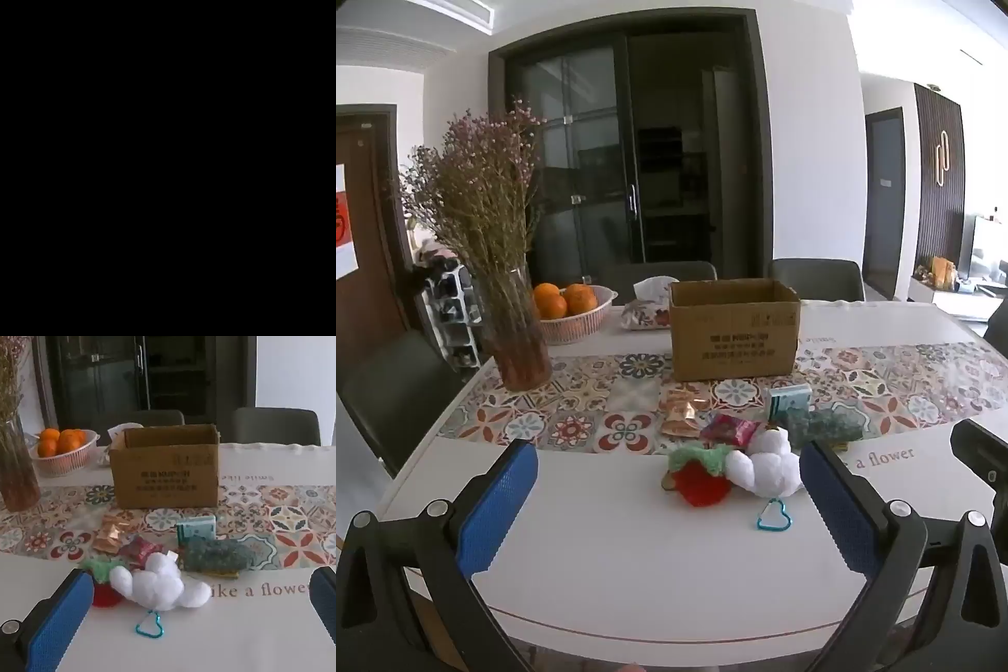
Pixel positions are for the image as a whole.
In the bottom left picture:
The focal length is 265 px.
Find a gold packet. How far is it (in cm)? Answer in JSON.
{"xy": [111, 533], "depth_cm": 49.4}
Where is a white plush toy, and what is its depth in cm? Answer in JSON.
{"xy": [160, 582], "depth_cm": 36.5}
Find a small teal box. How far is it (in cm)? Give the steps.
Location: (196, 531)
Edges: (176, 530), (215, 527)
Size in the image = √((215 − 176)² + (530 − 527)²) = 39 px
True size ≈ 7.2 cm
Depth = focal length × true size ÷ size in the image = 265 × 7.2 ÷ 39 = 48.9 cm
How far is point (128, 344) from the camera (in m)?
1.574
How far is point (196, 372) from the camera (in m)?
1.826
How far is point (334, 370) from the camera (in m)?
1.492
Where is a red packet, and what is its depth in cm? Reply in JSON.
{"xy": [139, 550], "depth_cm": 45.8}
